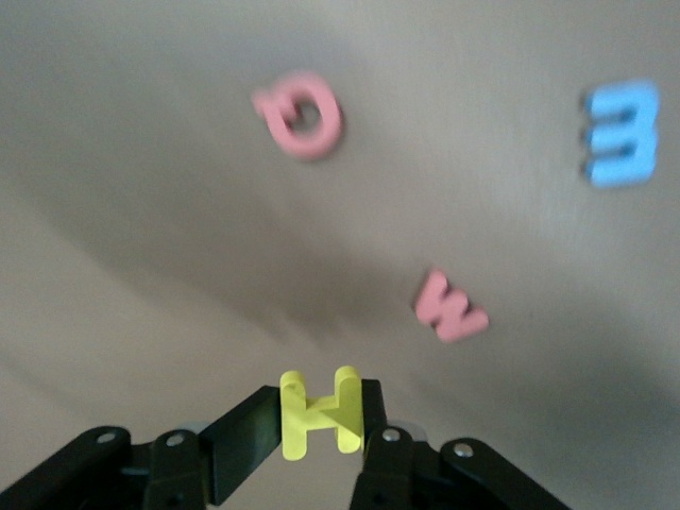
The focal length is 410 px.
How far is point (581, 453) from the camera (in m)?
0.22
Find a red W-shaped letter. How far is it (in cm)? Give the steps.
Location: (449, 308)
Edges: (421, 288), (472, 334)
Apparent span = √((472 - 421)² + (334 - 288)²) = 69 px
Actual span ≈ 3.4 cm
Depth = focal length × actual span / apparent span = 410 × 3.4 / 69 = 20.2 cm
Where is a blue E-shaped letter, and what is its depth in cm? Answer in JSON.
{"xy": [622, 134], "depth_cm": 16.4}
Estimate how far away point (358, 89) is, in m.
0.18
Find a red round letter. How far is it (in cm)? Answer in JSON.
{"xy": [302, 114], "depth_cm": 18.5}
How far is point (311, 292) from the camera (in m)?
0.21
